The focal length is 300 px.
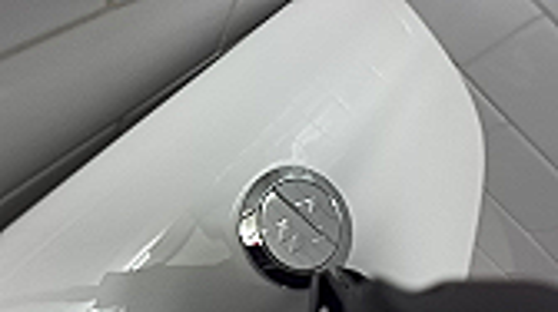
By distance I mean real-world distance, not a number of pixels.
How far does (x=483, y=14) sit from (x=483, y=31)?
1.5 centimetres

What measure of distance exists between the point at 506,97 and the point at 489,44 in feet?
0.20

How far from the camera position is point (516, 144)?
1.053 ft

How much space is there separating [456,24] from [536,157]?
171 mm

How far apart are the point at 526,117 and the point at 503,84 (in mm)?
44

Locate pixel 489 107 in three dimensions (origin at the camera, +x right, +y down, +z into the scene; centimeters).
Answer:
(22.8, -6.0, 31.3)

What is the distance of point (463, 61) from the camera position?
0.965 feet

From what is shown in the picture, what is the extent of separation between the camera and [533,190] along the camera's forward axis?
0.34m

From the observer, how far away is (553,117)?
0.929 ft

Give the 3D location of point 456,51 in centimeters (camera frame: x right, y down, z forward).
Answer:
(17.9, -11.1, 29.2)

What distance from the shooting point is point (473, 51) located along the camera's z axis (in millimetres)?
284

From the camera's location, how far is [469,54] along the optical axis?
0.29 meters

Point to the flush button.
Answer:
(293, 220)

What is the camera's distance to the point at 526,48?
0.26m

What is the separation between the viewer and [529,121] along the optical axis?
298mm
